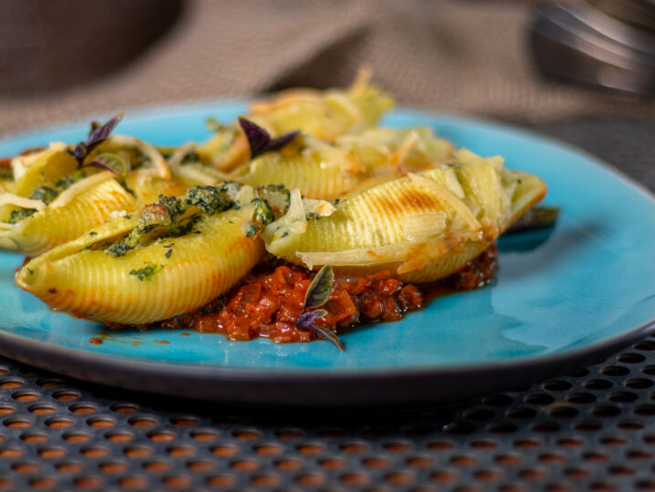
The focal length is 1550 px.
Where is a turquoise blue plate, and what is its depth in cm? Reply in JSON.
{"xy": [379, 362], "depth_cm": 35.6}
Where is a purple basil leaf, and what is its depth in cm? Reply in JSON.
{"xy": [263, 138], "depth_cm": 42.0}
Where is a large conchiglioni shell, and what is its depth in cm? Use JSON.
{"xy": [414, 221], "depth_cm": 38.4}
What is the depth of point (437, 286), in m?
0.400
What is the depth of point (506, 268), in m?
0.411
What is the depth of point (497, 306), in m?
0.387
